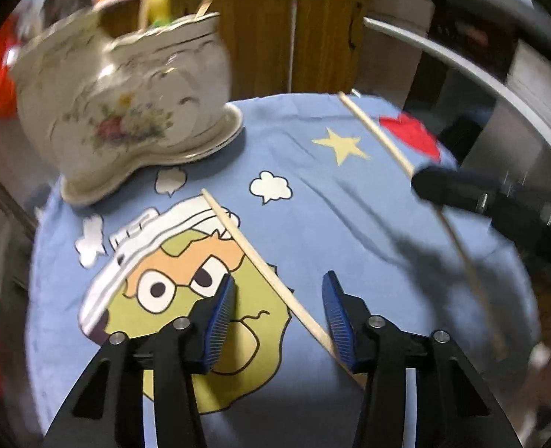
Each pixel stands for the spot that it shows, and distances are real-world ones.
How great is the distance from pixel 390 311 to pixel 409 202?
0.091 m

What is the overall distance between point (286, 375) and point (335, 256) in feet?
0.253

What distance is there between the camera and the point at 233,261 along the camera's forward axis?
0.136 metres

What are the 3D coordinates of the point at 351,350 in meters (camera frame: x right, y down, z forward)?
(0.026, 0.044, 0.067)

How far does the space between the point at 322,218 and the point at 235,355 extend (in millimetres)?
103

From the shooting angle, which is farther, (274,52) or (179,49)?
(274,52)

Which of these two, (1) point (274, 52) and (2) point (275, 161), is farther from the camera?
(1) point (274, 52)

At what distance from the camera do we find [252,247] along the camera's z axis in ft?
0.464

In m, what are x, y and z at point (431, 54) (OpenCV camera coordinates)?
(0.295, -0.325, 0.265)

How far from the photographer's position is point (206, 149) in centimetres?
15.9

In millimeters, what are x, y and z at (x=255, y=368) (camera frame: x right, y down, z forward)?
(-11, 75, 102)

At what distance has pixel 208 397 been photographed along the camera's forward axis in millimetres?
91

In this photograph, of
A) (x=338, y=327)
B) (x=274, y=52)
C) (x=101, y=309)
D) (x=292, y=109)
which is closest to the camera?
(x=338, y=327)

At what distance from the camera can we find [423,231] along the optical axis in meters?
0.146

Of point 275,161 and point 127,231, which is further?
point 275,161

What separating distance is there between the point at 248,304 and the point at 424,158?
0.216m

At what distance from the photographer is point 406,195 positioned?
165mm

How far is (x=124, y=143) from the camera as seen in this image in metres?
0.133

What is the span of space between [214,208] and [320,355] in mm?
117

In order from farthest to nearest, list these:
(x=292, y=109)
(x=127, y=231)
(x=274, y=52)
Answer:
1. (x=274, y=52)
2. (x=292, y=109)
3. (x=127, y=231)

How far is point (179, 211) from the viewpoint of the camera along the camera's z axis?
0.156m

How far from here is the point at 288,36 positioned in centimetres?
74.6

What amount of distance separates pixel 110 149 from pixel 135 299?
0.106 meters
